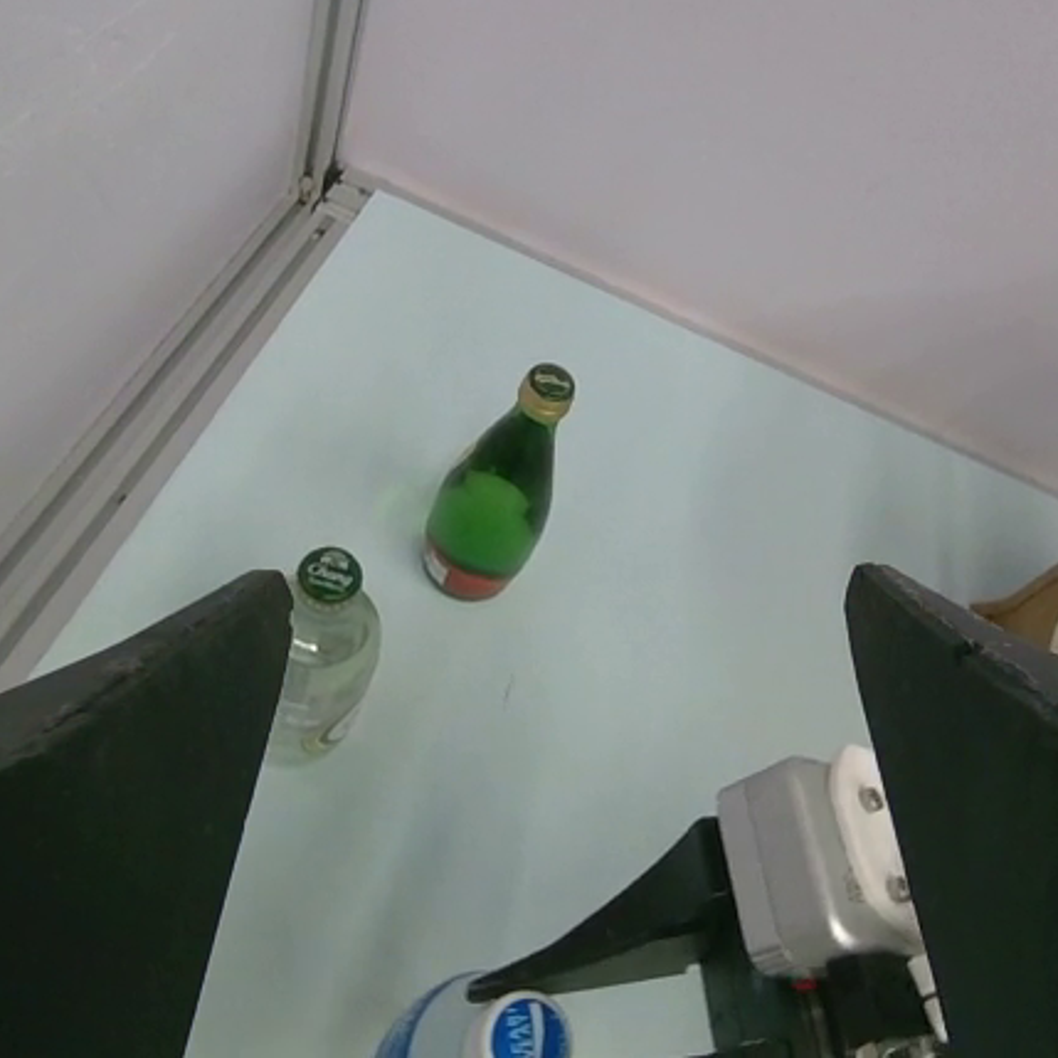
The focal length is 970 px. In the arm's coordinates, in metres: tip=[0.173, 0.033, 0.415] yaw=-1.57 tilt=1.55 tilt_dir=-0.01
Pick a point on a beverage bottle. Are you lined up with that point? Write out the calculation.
Beverage bottle: pixel (336, 632)
Spot straight below the gripper: (312, 1013)
Gap right in the image ≈ -0.023 m (measured in the arm's xy plane; from this camera angle, the point appears right of the landing spot)
Gap up in the image ≈ 0.129 m
Image right, in the arm's axes = (cos(yaw), sin(yaw)) = (cos(-1.57), sin(-1.57)) = (0.001, -1.000)
Image up, in the arm's axes = (-sin(yaw), cos(yaw)) = (1.000, 0.001)
Move = gap right × image right + gap up × image up = -0.023 × (0.001, -1.000) + 0.129 × (1.000, 0.001) = (0.129, 0.023) m
Goal = tip + move = (0.173, 0.033) + (0.129, 0.023) = (0.302, 0.056) m
Distance to move = √(0.129² + 0.023²) = 0.131 m
Lined up (within 0.02 m)? 0.131 ≥ 0.02, so no
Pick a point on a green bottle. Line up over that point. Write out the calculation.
Green bottle: pixel (496, 496)
Spot straight below the gripper: (312, 1013)
Gap right in the image ≈ 0.052 m
Gap up in the image ≈ 0.239 m
Image right, in the arm's axes = (cos(yaw), sin(yaw)) = (cos(-1.57), sin(-1.57)) = (0.001, -1.000)
Image up, in the arm's axes = (-sin(yaw), cos(yaw)) = (1.000, 0.001)
Move = gap right × image right + gap up × image up = 0.052 × (0.001, -1.000) + 0.239 × (1.000, 0.001) = (0.239, -0.052) m
Goal = tip + move = (0.173, 0.033) + (0.239, -0.052) = (0.412, -0.019) m
Distance to move = √(0.239² + (-0.052)²) = 0.245 m
Lined up before moving (within 0.02 m)? 0.245 ≥ 0.02, so no
